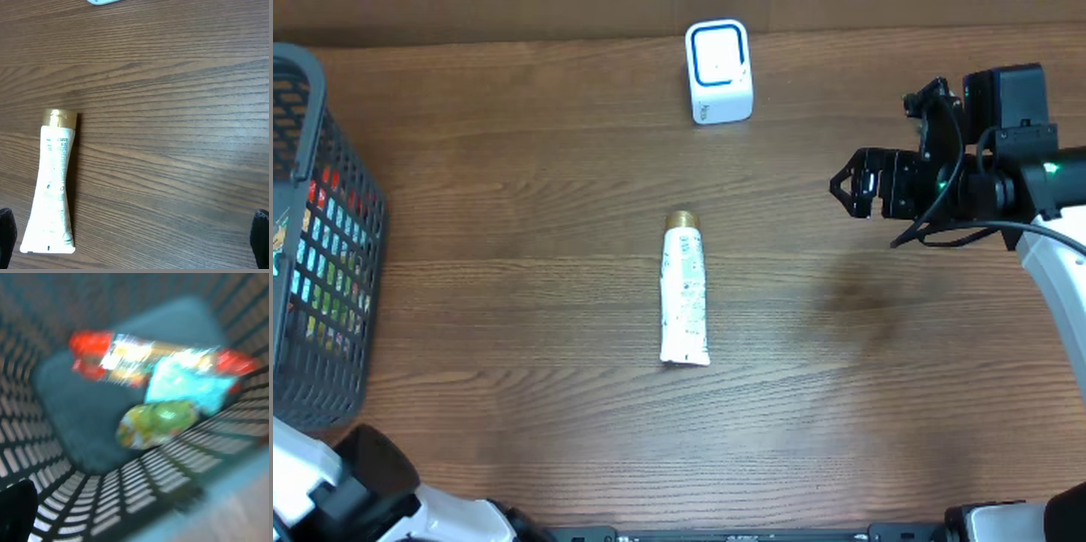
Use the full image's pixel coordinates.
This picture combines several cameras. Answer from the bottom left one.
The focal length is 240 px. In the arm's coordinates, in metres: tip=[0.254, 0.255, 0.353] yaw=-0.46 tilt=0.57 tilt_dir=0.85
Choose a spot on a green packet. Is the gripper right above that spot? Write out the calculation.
Green packet: pixel (156, 419)
Where the gripper would land: (129, 445)
Gap right in the image ≈ 0.044 m
Gap up in the image ≈ 0.045 m
Image right, in the arm's axes = (cos(yaw), sin(yaw)) = (cos(-0.46), sin(-0.46)) = (0.896, -0.444)
Image up, in the arm's axes = (-sin(yaw), cos(yaw)) = (0.444, 0.896)
Move = gap right × image right + gap up × image up = 0.044 × (0.896, -0.444) + 0.045 × (0.444, 0.896) = (0.059, 0.021) m
Goal = tip + move = (0.254, 0.255) + (0.059, 0.021) = (0.313, 0.276) m
Length of the move = √(0.059² + 0.021²) = 0.063 m
Lined up (within 0.02 m)? 0.063 ≥ 0.02, so no
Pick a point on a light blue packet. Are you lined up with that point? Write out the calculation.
Light blue packet: pixel (186, 385)
Where the gripper would land: (129, 445)
Gap right in the image ≈ 0.096 m
Gap up in the image ≈ 0.104 m
Image right, in the arm's axes = (cos(yaw), sin(yaw)) = (cos(-0.46), sin(-0.46)) = (0.896, -0.444)
Image up, in the arm's axes = (-sin(yaw), cos(yaw)) = (0.444, 0.896)
Move = gap right × image right + gap up × image up = 0.096 × (0.896, -0.444) + 0.104 × (0.444, 0.896) = (0.132, 0.051) m
Goal = tip + move = (0.254, 0.255) + (0.132, 0.051) = (0.386, 0.306) m
Length of the move = √(0.132² + 0.051²) = 0.142 m
Lined up (within 0.02 m)? 0.142 ≥ 0.02, so no
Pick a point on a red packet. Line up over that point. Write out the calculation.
Red packet: pixel (146, 350)
Where the gripper would land: (129, 445)
Gap right in the image ≈ 0.023 m
Gap up in the image ≈ 0.158 m
Image right, in the arm's axes = (cos(yaw), sin(yaw)) = (cos(-0.46), sin(-0.46)) = (0.896, -0.444)
Image up, in the arm's axes = (-sin(yaw), cos(yaw)) = (0.444, 0.896)
Move = gap right × image right + gap up × image up = 0.023 × (0.896, -0.444) + 0.158 × (0.444, 0.896) = (0.091, 0.131) m
Goal = tip + move = (0.254, 0.255) + (0.091, 0.131) = (0.345, 0.386) m
Length of the move = √(0.091² + 0.131²) = 0.160 m
Lined up before the move (within 0.02 m)? 0.160 ≥ 0.02, so no
